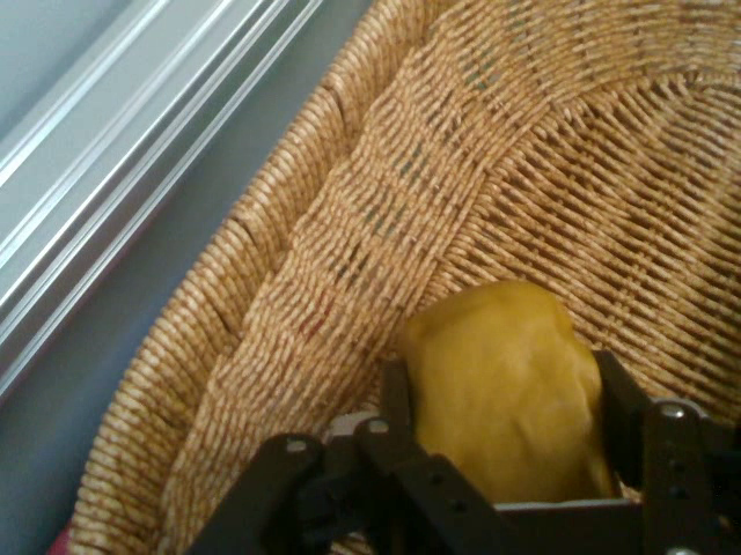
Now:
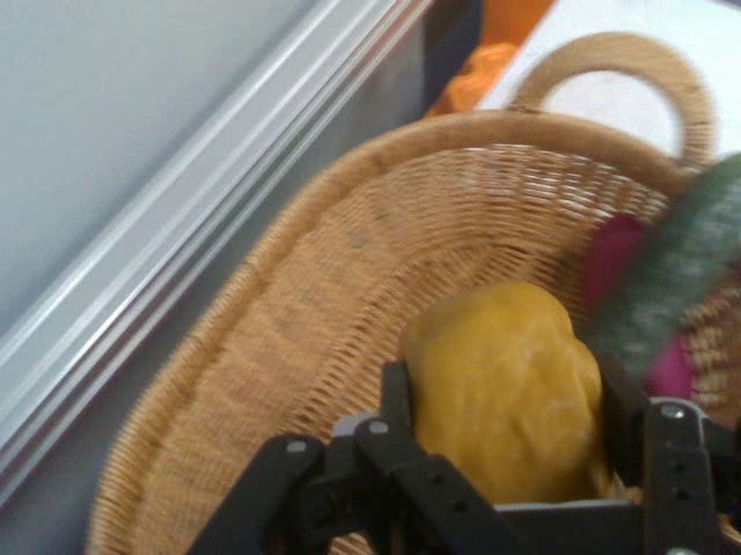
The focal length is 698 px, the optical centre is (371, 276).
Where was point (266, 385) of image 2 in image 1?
[350, 310]
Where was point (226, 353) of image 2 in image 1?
[289, 254]
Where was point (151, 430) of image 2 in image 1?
[168, 397]
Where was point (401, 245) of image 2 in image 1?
[546, 84]
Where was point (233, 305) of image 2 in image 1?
[302, 167]
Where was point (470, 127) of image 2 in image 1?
out of view
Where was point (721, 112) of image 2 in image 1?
out of view
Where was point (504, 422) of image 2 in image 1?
moved
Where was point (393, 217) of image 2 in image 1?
[536, 36]
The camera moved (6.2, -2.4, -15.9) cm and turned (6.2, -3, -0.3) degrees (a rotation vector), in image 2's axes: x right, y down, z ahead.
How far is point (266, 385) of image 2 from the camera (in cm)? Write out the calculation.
Match in image 1: (350, 310)
Lens distortion: small
Without the rotation = (350, 310) rotated by (-6.2, 3, 0.3) degrees = (386, 386)
Shift in x = 386 - 266 = 120 px
Pixels from centre = 386 - 371 = 15 px
Depth = (focal length × move right - pixels from centre × move ahead) / shift = (698 × 6.2 - 15 × (-15.9)) / 120 = (4327.6 - (-238.5)) / 120 = 4566.1 / 120 = 38.1 cm
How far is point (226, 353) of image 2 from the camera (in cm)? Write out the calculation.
Match in image 1: (289, 254)
Lens distortion: small
Without the rotation = (289, 254) rotated by (-6.2, 3, 0.3) degrees = (326, 329)
Shift in x = 326 - 226 = 100 px
Pixels from centre = 326 - 371 = -45 px
Depth = (focal length × move right - pixels from centre × move ahead) / shift = (698 × 6.2 - (-45) × (-15.9)) / 100 = (4327.6 - 715.5) / 100 = 3612.1 / 100 = 36.1 cm
